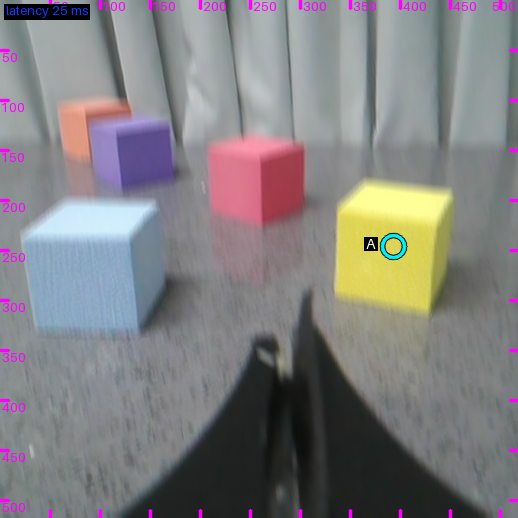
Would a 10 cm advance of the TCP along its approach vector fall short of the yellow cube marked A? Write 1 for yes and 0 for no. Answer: 1
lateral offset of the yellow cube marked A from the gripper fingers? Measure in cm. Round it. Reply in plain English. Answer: About 6 cm right, I think.
